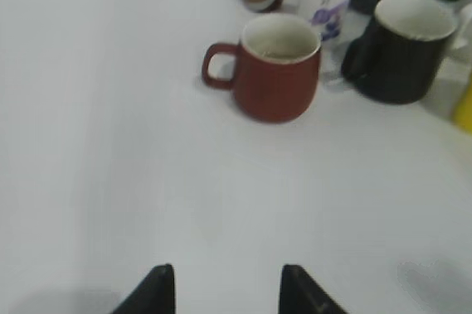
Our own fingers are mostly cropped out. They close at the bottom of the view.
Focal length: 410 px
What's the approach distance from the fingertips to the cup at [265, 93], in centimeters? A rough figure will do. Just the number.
31
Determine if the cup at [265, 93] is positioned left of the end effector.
No
